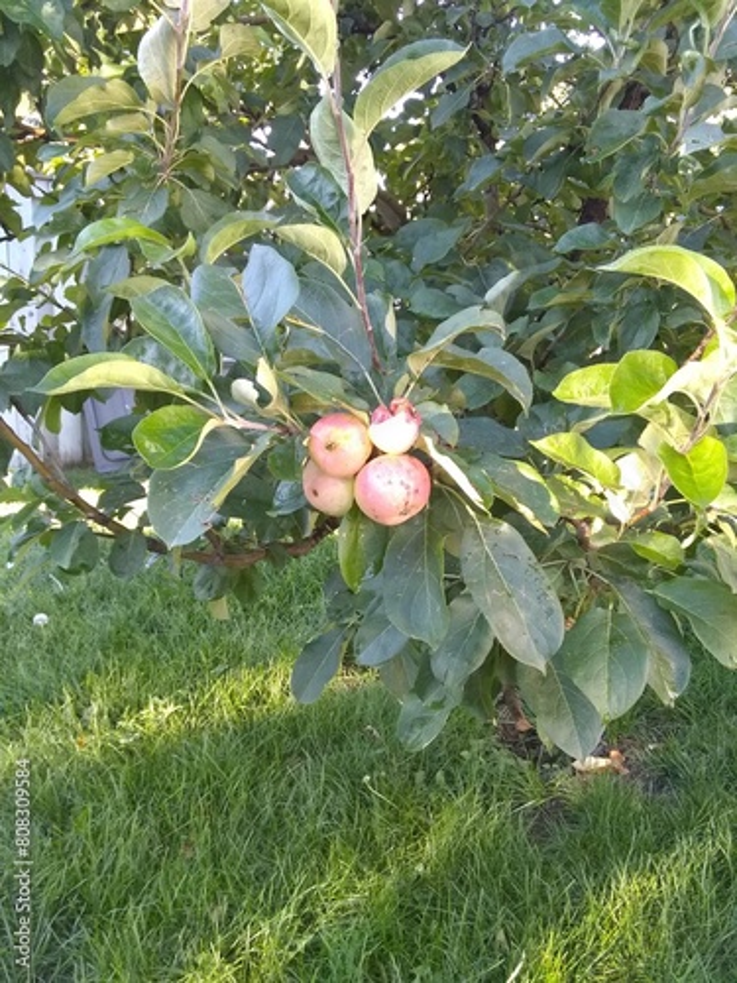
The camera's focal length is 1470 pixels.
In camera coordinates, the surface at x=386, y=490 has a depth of 83.6 centimeters.
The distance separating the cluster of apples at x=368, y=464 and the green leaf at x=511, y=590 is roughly 13.5 centimeters.
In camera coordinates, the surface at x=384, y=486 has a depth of 83.6 centimeters.
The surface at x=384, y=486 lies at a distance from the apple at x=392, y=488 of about 0.5 centimeters.
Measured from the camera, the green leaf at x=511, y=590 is 91.3 centimeters away.
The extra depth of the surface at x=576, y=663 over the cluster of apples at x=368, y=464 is 16.2 centimeters.
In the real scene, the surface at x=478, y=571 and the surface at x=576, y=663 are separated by 13.7 centimeters, point to point.
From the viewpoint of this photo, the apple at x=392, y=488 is 83.5 centimeters away.
